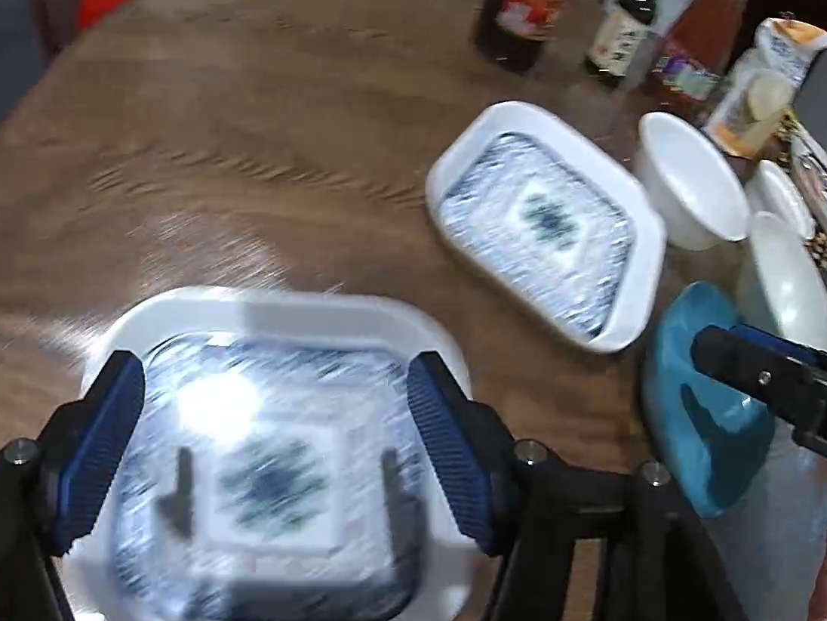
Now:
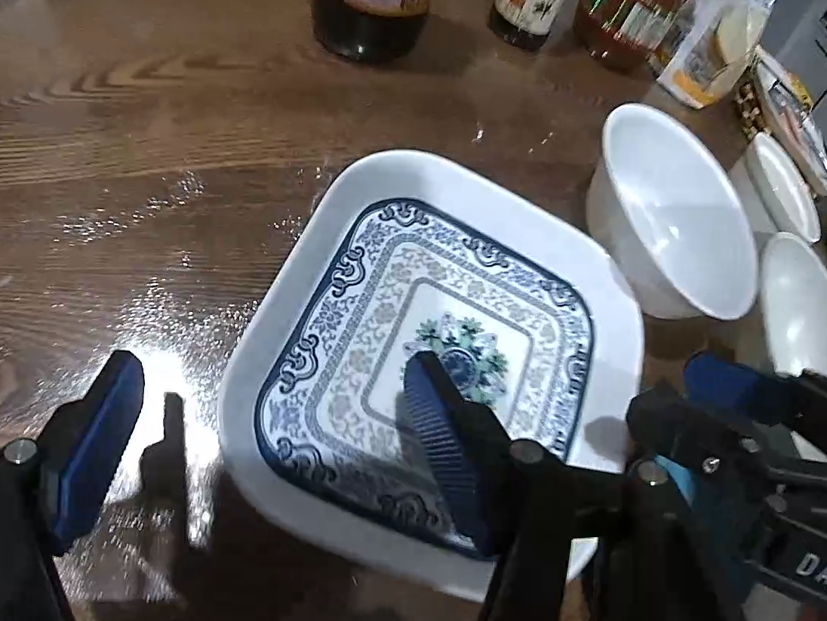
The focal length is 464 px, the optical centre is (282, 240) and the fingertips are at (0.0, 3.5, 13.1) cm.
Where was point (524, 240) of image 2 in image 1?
[593, 173]
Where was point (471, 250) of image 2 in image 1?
[561, 170]
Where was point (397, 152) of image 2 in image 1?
[521, 104]
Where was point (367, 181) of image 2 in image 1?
[501, 117]
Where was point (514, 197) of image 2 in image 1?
[588, 148]
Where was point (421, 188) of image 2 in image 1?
[533, 130]
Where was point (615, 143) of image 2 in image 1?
[651, 131]
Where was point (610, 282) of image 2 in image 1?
[646, 209]
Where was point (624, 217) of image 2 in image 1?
[656, 172]
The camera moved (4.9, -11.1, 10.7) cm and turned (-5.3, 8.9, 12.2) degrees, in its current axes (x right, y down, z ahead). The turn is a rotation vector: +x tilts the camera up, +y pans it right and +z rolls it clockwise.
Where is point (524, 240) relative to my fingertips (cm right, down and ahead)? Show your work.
Match in image 1: (593, 173)
Lens distortion: too large to triangulate
Depth by eye ≈ 18.1 cm
Right of the camera ≈ 10.4 cm
Down from the camera ≈ 0.0 cm
From the fingertips = (right, down, depth) - fingertips = (10.4, 0.0, 18.1) - (0.0, 3.5, 13.1) = (10.4, -3.5, 5.0) cm
Between the fingers? no
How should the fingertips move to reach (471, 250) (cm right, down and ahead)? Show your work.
Match in image 1: (561, 170)
Lens distortion: too large to triangulate
Depth by eye ≈ 18.1 cm
Right of the camera ≈ 7.9 cm
Down from the camera ≈ 0.4 cm
From the fingertips = (right, down, depth) - fingertips = (7.9, 0.4, 18.1) - (0.0, 3.5, 13.1) = (7.9, -3.1, 5.0) cm
Between the fingers? no
